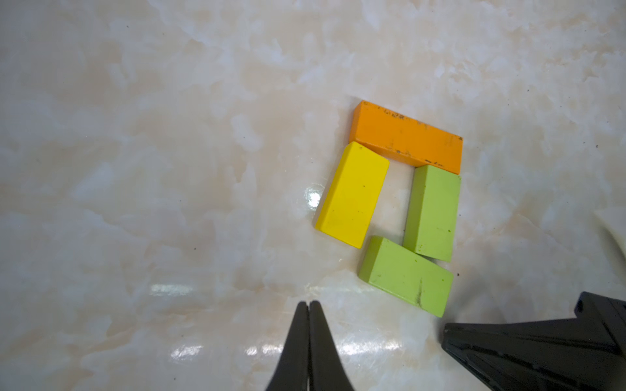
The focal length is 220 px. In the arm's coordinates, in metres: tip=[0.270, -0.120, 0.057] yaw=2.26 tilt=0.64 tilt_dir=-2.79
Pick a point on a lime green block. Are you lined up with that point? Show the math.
Lime green block: at (431, 212)
Going straight down, the gripper lands at: (293, 284)
Offset right in the image ~ 0.095 m
Offset up in the image ~ 0.043 m
Image right, in the arm's axes = (cos(yaw), sin(yaw)) = (cos(2.26), sin(2.26)) = (-0.636, 0.772)
Image up, in the arm's axes = (-sin(yaw), cos(yaw)) = (-0.772, -0.636)
Move = offset right * image right + offset up * image up = 0.095 * (-0.636, 0.772) + 0.043 * (-0.772, -0.636) = (-0.094, 0.046) m
New position = tip + move = (0.270, -0.120) + (-0.094, 0.046) = (0.176, -0.074) m
Length of the move = sqrt((-0.094)**2 + 0.046**2) = 0.105 m
Lined up (within 0.02 m)? 0.105 >= 0.02, so no
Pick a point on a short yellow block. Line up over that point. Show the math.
Short yellow block: at (352, 195)
Going straight down, the gripper lands at: (293, 284)
Offset right in the image ~ 0.036 m
Offset up in the image ~ 0.053 m
Image right, in the arm's axes = (cos(yaw), sin(yaw)) = (cos(2.26), sin(2.26)) = (-0.636, 0.772)
Image up, in the arm's axes = (-sin(yaw), cos(yaw)) = (-0.772, -0.636)
Move = offset right * image right + offset up * image up = 0.036 * (-0.636, 0.772) + 0.053 * (-0.772, -0.636) = (-0.064, -0.006) m
New position = tip + move = (0.270, -0.120) + (-0.064, -0.006) = (0.206, -0.126) m
Length of the move = sqrt((-0.064)**2 + (-0.006)**2) = 0.064 m
Lined up to begin with (within 0.02 m)? 0.064 >= 0.02, so no
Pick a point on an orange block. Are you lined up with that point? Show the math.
Orange block: at (405, 137)
Going straight down, the gripper lands at: (293, 284)
Offset right in the image ~ 0.077 m
Offset up in the image ~ 0.092 m
Image right, in the arm's axes = (cos(yaw), sin(yaw)) = (cos(2.26), sin(2.26)) = (-0.636, 0.772)
Image up, in the arm's axes = (-sin(yaw), cos(yaw)) = (-0.772, -0.636)
Move = offset right * image right + offset up * image up = 0.077 * (-0.636, 0.772) + 0.092 * (-0.772, -0.636) = (-0.120, 0.001) m
New position = tip + move = (0.270, -0.120) + (-0.120, 0.001) = (0.150, -0.119) m
Length of the move = sqrt((-0.120)**2 + 0.001**2) = 0.120 m
Lined up (within 0.02 m)? 0.120 >= 0.02, so no
